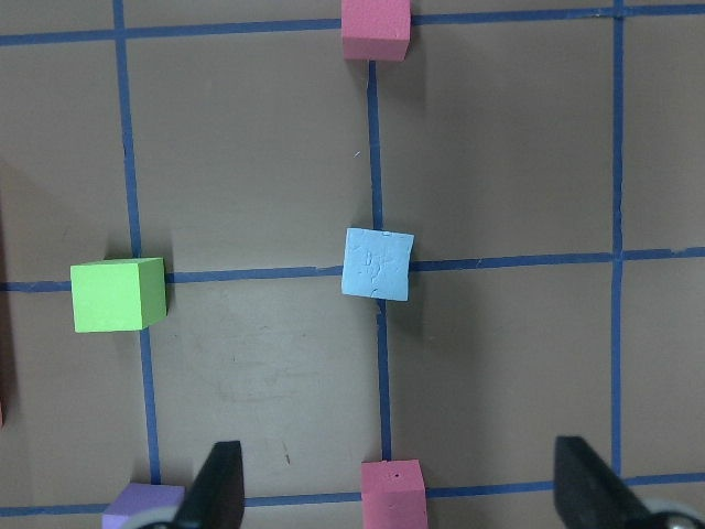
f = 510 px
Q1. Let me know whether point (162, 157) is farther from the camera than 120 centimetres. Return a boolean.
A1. False

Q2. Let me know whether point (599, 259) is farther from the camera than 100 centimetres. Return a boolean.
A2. False

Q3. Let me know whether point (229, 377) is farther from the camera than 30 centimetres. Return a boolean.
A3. True

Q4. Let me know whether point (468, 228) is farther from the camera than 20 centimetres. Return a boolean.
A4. True

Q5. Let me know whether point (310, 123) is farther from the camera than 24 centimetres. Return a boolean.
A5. True

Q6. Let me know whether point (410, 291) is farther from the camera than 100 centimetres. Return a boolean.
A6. False

